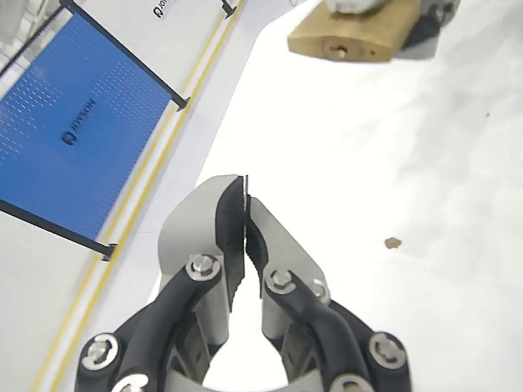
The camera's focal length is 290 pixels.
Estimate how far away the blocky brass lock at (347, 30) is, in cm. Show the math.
Actual span ≈ 4.4 cm
Opposite edges: (293, 30), (410, 30)
Apparent span = 410 - 293 = 117 px
Depth = focal length × actual span / apparent span = 290 × 4.4 / 117 = 10.9 cm
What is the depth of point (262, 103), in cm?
52.6
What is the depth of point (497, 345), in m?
0.177
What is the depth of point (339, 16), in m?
0.112
